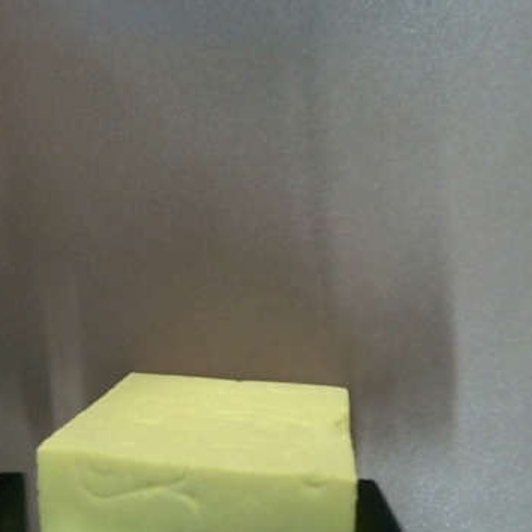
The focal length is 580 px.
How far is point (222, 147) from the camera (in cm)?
15.9
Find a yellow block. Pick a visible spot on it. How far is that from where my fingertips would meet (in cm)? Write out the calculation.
Where the fingertips would meet: at (187, 512), depth ≈ 16.4 cm
Yellow block: at (197, 496), depth ≈ 11.1 cm
Ahead = object depth - fingertip depth = 11.1 - 16.4 = -5.3 cm
Right of the fingertips ≈ 0.5 cm
Down from the fingertips ≈ -2.3 cm
Straight-line distance = sqrt(ahead^2 + right^2 + down^2) = sqrt((-5.3)^2 + 0.5^2 + (-2.3)^2) = 5.8 cm
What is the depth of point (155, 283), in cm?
16.7
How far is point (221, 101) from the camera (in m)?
0.157
